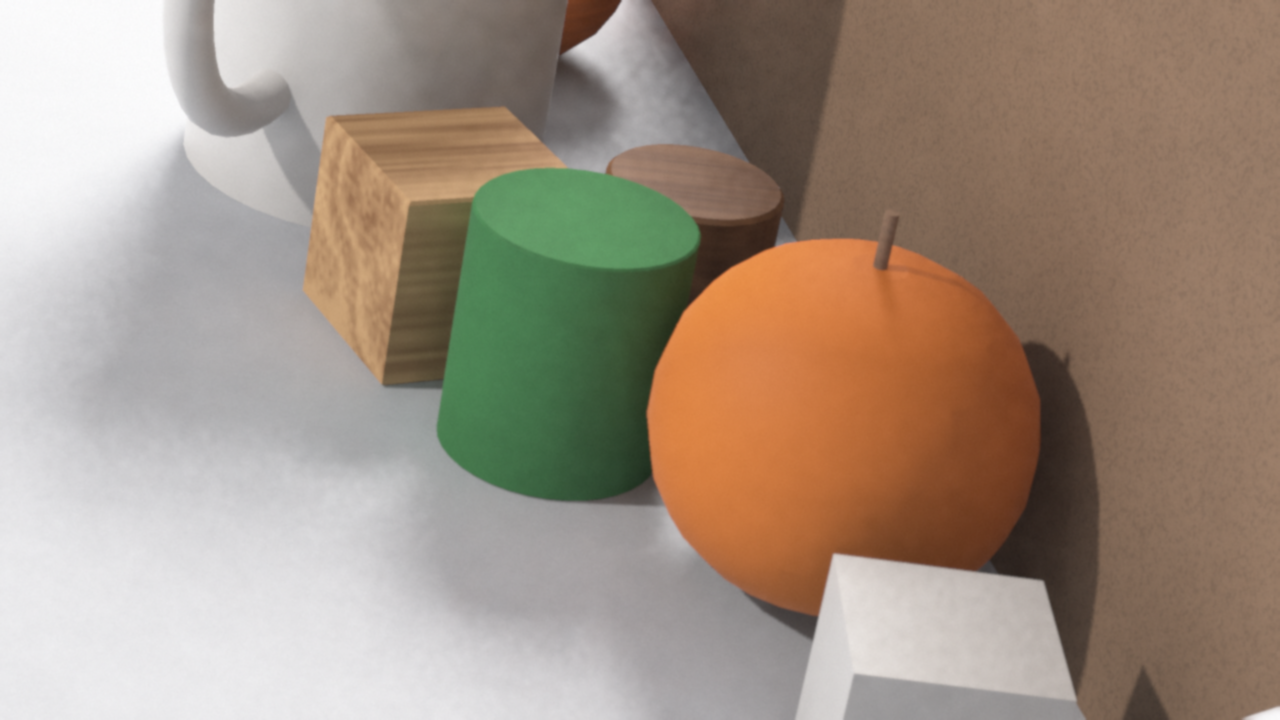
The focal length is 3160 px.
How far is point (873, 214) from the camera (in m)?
0.64
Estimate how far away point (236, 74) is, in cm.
64.7
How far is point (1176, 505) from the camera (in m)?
0.50
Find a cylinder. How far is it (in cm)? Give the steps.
Pixel: (563, 331)
Edges: (532, 496), (595, 172)
Span in the image = sqrt((595 - 532)^2 + (496 - 172)^2) = 330 px
Physical span ≈ 6.2 cm
Depth = focal length * physical span / span in the image = 3160 * 6.2 / 330 = 59.4 cm
